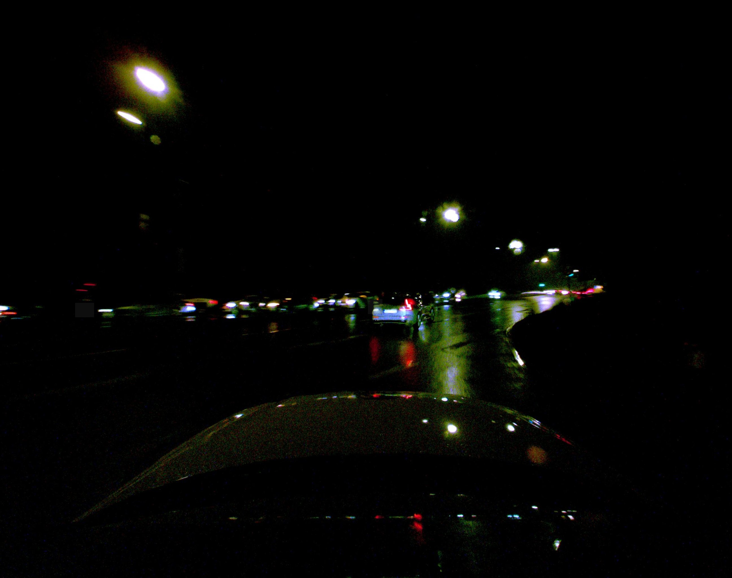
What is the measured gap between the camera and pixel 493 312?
55.7ft

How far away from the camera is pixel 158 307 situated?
721 inches

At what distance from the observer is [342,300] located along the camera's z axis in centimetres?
2261

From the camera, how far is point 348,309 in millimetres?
19442

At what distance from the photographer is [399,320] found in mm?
9697

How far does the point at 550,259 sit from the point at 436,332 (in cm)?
1218

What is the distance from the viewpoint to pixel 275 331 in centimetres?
1030

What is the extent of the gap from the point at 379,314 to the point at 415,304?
151 cm

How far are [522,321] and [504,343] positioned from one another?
3529mm

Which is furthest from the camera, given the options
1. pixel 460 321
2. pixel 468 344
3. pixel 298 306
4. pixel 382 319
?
pixel 298 306

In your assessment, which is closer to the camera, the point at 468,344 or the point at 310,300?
the point at 468,344

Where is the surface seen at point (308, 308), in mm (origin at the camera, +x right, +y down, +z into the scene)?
(-4464, 1473, 19584)

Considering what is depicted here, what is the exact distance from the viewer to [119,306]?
16933mm

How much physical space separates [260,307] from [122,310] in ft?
26.9

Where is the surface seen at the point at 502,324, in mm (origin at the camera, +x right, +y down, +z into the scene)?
(5559, 1537, 11571)

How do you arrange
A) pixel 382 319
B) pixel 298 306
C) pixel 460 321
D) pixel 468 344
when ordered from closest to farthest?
pixel 468 344
pixel 382 319
pixel 460 321
pixel 298 306

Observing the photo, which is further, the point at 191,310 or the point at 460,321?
the point at 191,310

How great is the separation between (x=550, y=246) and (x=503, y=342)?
1260cm

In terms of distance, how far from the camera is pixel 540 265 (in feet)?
57.2

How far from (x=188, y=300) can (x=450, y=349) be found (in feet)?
65.3

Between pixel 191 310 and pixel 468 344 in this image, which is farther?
pixel 191 310

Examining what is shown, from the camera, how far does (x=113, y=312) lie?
1665cm

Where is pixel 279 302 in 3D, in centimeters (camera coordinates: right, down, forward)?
(-598, 99, 1780)
